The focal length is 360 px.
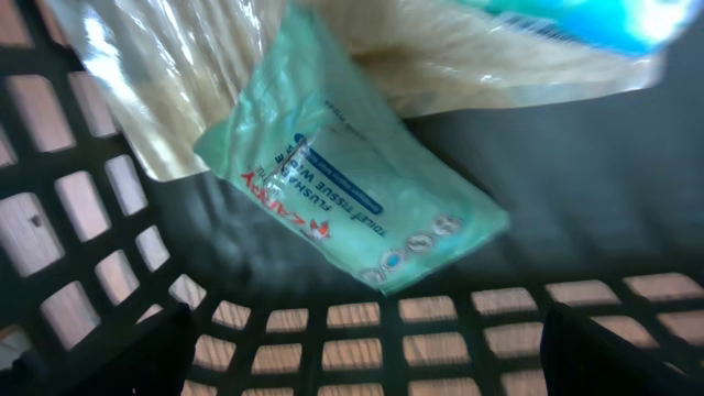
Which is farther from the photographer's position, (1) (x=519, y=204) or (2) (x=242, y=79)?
(1) (x=519, y=204)

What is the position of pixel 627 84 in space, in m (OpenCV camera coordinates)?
(0.117, -0.049, 0.150)

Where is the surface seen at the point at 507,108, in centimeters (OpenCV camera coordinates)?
(6.9, -4.1, 15.9)

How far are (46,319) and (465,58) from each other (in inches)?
6.82

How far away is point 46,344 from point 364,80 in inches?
5.54

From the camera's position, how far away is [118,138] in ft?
0.496

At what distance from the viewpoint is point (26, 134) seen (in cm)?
11.6

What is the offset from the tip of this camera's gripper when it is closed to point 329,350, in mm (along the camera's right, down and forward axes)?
(-10, 35, 67)

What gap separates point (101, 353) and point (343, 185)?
0.302 ft

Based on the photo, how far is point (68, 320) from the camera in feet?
0.410

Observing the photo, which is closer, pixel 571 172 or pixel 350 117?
pixel 350 117

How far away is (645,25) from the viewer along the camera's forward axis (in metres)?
0.099

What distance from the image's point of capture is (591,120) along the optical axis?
161 millimetres

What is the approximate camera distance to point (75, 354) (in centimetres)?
12.5

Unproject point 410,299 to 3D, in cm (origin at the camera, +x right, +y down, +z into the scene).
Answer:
(2.9, 5.1, 18.0)

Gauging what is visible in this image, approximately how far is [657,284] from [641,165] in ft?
0.185

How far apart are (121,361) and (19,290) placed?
7.6cm

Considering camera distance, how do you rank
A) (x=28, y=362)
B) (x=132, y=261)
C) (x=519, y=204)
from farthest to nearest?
(x=519, y=204), (x=132, y=261), (x=28, y=362)

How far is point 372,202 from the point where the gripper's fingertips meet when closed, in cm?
5.9

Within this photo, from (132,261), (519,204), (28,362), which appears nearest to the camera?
(28,362)

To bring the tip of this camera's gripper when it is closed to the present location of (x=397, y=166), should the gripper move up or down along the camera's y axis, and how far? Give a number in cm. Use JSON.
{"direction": "up", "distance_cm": 4.6}

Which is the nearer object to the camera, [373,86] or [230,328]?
[373,86]

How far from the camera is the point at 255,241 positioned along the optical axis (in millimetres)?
187

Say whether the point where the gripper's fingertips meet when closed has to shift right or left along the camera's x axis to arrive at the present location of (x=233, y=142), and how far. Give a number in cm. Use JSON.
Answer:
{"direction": "left", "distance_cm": 4.6}

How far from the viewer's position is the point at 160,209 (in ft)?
0.566

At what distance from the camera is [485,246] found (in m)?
0.183

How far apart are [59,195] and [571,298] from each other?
8.59 inches
